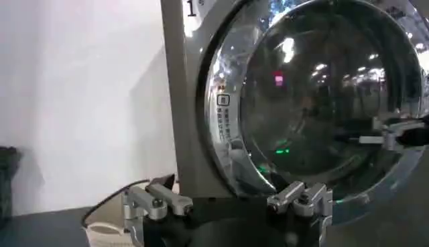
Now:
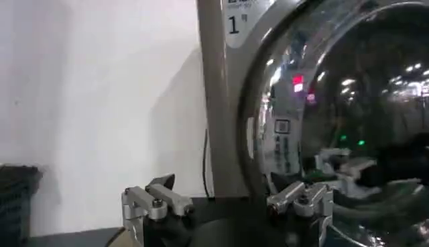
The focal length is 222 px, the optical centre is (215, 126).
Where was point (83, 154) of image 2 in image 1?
[63, 134]
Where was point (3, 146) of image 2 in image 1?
out of view
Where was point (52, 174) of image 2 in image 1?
[32, 154]
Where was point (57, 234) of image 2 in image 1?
[40, 212]
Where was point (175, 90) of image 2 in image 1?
[154, 72]
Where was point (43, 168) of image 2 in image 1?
[22, 149]
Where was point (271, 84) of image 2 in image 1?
[215, 64]
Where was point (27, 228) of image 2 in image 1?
[9, 207]
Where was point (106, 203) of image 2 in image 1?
[88, 182]
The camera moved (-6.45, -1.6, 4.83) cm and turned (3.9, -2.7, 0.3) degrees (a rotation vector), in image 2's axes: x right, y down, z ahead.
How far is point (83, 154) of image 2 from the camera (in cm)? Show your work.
In image 1: (63, 134)
Lens distortion: small
With the camera's turn undone = (63, 134) rotated by (-3.9, 2.7, -0.3) degrees = (77, 149)
Shift in x = 77 − 83 = -6 px, too small to triangulate
Depth by eye ≈ 128.3 cm
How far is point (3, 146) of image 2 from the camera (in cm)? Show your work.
In image 1: out of view, so can't triangulate
Depth by eye ≈ 126.4 cm
